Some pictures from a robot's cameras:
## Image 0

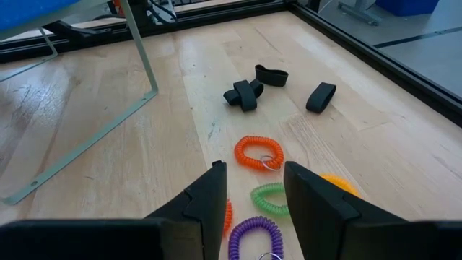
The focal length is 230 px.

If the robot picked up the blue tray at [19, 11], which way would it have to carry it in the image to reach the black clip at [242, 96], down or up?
Down

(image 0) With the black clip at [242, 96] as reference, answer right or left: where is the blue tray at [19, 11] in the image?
Left

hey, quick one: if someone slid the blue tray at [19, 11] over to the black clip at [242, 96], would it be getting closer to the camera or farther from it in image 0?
Farther

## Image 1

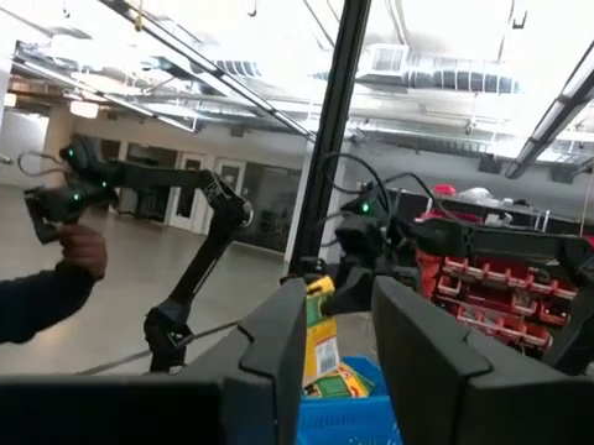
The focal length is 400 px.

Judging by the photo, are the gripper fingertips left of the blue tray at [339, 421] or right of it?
Left

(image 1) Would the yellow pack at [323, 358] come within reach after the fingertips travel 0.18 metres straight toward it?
Nope

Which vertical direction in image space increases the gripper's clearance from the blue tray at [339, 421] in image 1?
Up

